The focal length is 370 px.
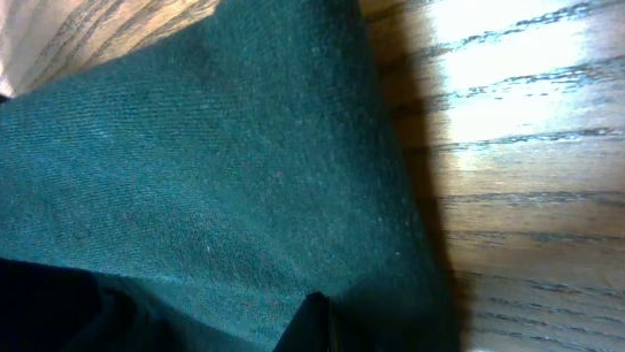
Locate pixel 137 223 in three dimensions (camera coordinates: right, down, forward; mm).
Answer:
(-55, 15, 119)

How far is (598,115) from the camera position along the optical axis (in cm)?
5.3

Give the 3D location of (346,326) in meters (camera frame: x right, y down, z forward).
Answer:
(0.007, 0.030, 0.074)

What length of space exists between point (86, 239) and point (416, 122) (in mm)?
121

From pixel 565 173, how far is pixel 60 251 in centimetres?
16.0

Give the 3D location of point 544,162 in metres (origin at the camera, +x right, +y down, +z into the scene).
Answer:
(0.038, -0.002, 0.060)

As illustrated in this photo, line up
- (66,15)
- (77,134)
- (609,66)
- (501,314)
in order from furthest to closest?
1. (66,15)
2. (77,134)
3. (501,314)
4. (609,66)

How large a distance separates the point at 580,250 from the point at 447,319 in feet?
0.103

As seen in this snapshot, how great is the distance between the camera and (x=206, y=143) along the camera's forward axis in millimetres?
93

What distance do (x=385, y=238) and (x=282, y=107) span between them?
3.5 centimetres

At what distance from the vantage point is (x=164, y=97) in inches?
3.67

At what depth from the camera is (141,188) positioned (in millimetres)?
112

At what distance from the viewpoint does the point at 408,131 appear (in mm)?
73

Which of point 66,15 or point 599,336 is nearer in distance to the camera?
point 599,336

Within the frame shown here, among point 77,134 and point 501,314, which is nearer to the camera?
point 501,314

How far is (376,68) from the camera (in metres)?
0.071

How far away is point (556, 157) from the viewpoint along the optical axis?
0.193 ft

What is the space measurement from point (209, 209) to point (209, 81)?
0.035 metres

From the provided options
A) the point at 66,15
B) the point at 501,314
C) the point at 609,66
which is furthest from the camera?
the point at 66,15

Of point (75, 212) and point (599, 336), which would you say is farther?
point (75, 212)

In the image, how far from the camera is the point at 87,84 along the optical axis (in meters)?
0.106

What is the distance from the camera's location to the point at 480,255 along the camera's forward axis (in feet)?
0.239
